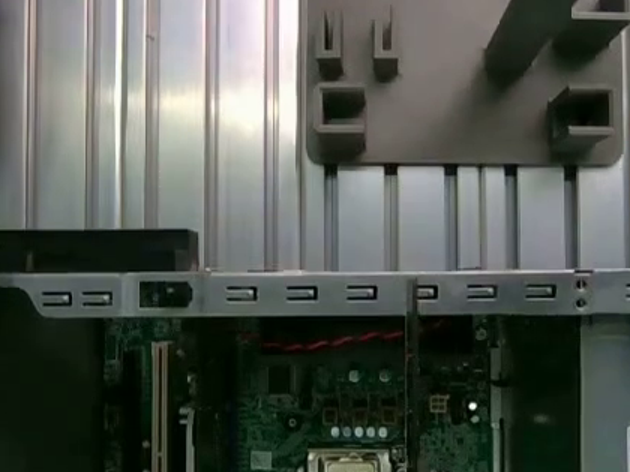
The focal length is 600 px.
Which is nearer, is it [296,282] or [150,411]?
[296,282]

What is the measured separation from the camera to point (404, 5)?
393 mm

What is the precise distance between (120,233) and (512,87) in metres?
0.261

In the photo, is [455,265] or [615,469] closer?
[615,469]

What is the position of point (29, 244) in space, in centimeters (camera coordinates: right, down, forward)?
(-11.9, 0.4, 26.1)

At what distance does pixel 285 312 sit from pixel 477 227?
0.204m

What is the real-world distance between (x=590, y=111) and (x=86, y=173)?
0.327 m

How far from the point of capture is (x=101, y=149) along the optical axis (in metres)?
0.411

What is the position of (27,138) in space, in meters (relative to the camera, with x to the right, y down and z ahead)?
(-0.189, -0.064, 0.417)

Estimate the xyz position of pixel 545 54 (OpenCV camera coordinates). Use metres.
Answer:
(0.151, -0.119, 0.383)

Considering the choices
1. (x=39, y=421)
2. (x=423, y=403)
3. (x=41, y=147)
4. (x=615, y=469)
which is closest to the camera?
(x=615, y=469)

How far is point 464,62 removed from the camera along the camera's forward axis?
0.387 metres

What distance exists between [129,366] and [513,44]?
30.4 cm

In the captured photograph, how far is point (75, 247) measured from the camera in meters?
0.256

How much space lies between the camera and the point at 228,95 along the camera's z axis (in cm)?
40.6

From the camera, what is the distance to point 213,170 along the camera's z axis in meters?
0.402

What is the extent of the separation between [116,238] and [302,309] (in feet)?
0.302

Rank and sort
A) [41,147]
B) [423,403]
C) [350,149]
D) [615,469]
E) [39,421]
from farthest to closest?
[41,147], [350,149], [423,403], [39,421], [615,469]

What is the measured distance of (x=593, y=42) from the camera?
1.216 ft

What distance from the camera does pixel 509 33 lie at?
0.334 metres

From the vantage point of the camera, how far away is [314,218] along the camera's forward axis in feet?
1.291

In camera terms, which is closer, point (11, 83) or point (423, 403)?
point (423, 403)

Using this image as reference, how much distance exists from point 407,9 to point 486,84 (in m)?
0.072
